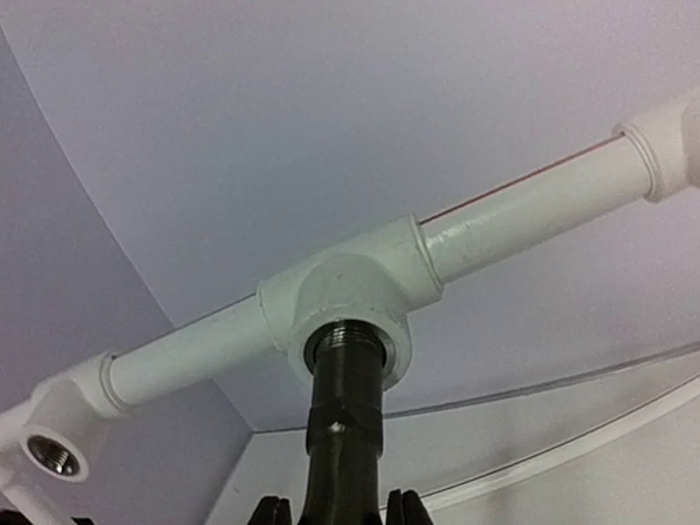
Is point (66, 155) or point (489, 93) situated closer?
point (489, 93)

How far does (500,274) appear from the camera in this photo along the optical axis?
21.37 inches

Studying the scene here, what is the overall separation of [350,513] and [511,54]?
1.472 feet

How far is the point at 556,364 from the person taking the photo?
22.96 inches

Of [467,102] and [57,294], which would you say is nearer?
[467,102]

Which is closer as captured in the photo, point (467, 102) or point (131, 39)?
point (467, 102)

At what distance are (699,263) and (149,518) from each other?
795 mm

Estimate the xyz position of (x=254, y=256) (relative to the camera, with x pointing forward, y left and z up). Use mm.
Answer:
(621, 127, 8)

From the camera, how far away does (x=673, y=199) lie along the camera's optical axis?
439mm

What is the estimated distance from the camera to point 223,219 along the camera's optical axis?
1.983ft

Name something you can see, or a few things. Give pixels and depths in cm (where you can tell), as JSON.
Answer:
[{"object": "white tee", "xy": [347, 290], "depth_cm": 14.3}, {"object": "black water faucet", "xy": [349, 425]}]

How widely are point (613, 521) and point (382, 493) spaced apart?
0.953 ft

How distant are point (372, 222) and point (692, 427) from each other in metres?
0.437

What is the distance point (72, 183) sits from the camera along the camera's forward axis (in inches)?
24.46

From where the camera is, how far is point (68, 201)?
23.96 inches

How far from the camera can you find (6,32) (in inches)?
21.25

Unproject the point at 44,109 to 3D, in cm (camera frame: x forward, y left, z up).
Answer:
(59.1, 46.1, 23.5)

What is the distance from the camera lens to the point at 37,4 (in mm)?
508
